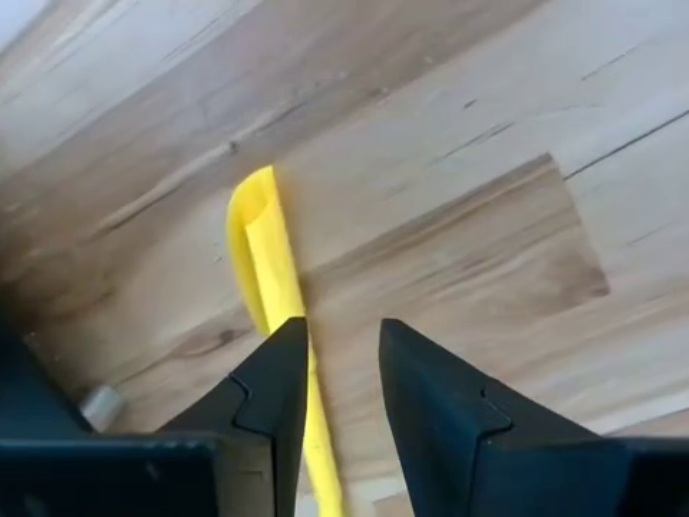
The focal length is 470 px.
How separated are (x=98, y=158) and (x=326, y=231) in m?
0.070

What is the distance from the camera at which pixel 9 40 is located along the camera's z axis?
121 mm

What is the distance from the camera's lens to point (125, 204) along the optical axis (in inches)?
5.32

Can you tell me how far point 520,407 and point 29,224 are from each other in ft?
0.489

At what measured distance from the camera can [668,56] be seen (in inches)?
4.32

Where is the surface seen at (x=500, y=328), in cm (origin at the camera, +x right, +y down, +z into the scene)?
(4.4, 2.0, 13.8)

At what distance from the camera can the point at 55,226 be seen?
0.140 m

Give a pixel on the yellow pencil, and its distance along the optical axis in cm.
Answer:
[272,289], 13.2 cm

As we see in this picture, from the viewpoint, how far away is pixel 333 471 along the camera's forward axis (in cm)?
16.1

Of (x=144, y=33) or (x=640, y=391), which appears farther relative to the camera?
(x=640, y=391)

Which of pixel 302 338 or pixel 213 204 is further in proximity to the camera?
pixel 213 204

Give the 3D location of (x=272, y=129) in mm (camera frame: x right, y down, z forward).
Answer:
(-20, -34, 123)

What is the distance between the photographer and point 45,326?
0.506ft

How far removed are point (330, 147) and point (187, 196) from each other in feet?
0.146

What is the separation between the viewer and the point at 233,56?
11.8 centimetres

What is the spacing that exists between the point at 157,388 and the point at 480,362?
0.109 meters

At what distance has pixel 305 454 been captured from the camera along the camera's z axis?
0.158 metres

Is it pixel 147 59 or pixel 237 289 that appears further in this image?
pixel 237 289
